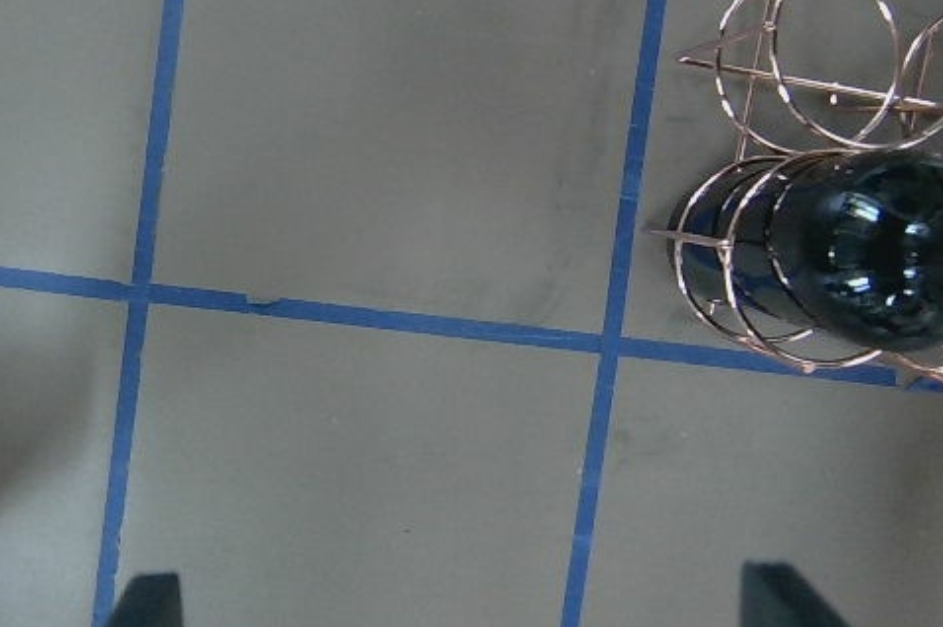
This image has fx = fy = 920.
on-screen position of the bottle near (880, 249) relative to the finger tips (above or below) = above
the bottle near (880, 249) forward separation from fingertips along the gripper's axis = 14.9 cm
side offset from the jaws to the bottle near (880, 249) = right 15.1 cm
